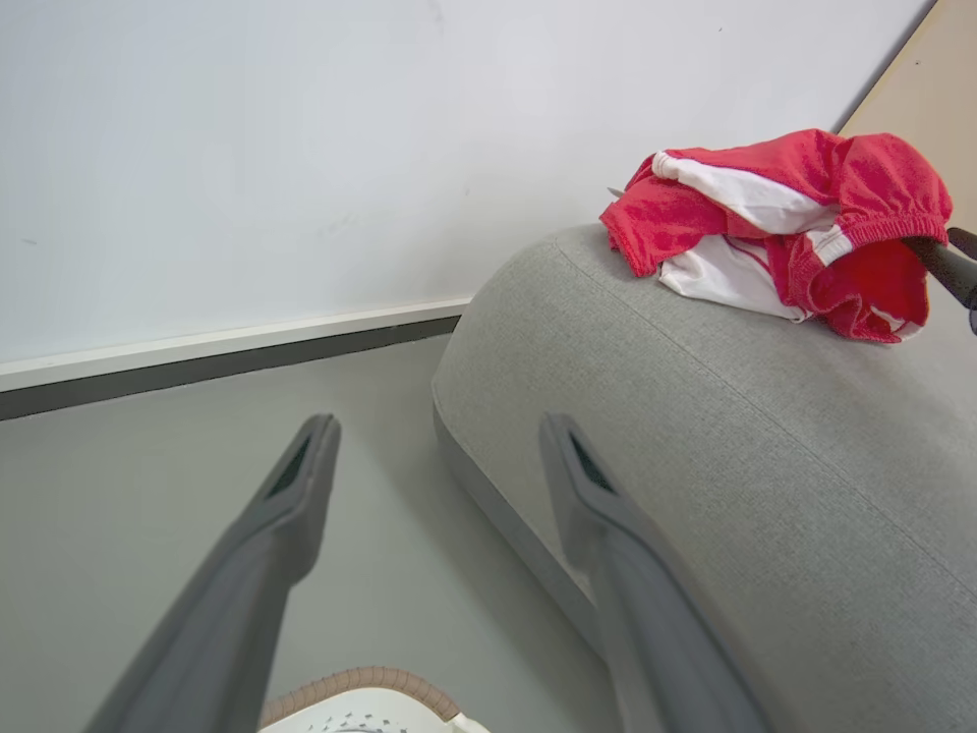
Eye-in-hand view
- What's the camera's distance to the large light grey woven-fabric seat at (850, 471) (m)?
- 0.321 metres.
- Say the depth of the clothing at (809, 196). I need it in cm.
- 37.2 centimetres.
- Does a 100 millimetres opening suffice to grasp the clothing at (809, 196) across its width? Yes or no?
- No.
